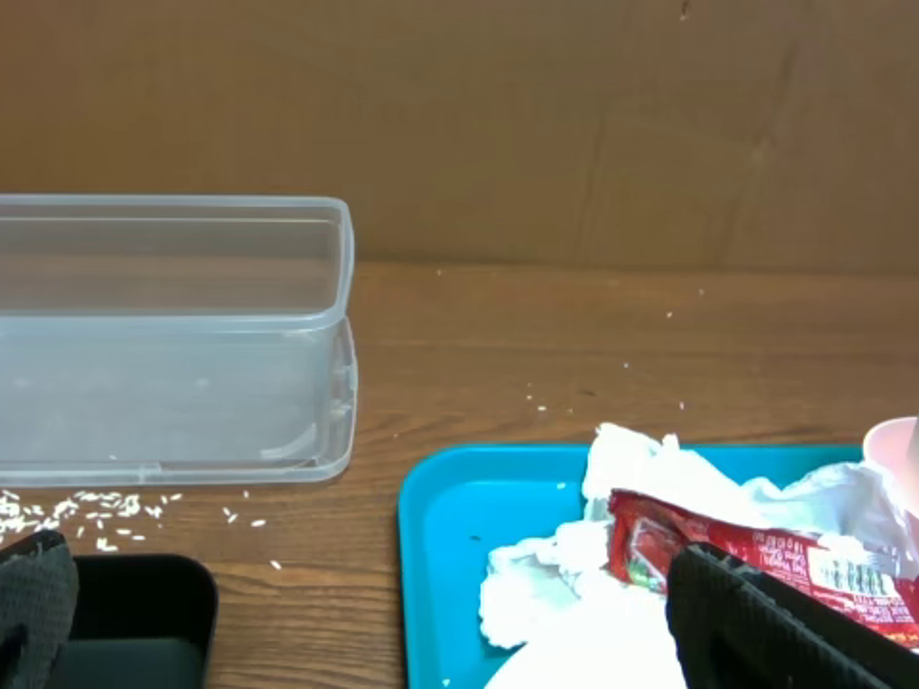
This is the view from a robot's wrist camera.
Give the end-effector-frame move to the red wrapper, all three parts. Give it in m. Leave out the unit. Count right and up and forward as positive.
[+0.217, -0.139, +0.115]
